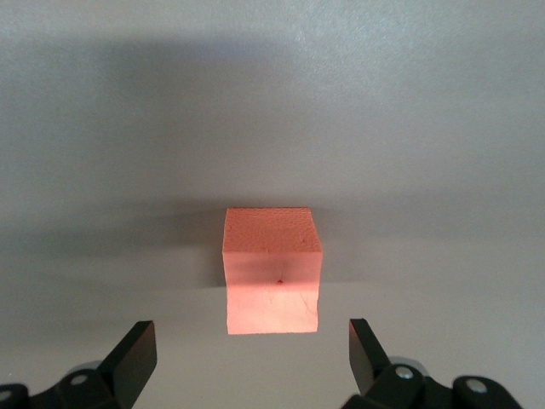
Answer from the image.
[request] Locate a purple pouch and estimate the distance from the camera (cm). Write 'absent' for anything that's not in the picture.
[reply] absent
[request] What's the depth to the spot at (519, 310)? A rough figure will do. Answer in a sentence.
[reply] I'd estimate 29 cm.
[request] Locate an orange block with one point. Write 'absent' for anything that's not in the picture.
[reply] (272, 268)
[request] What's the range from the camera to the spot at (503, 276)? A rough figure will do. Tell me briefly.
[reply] 28 cm.
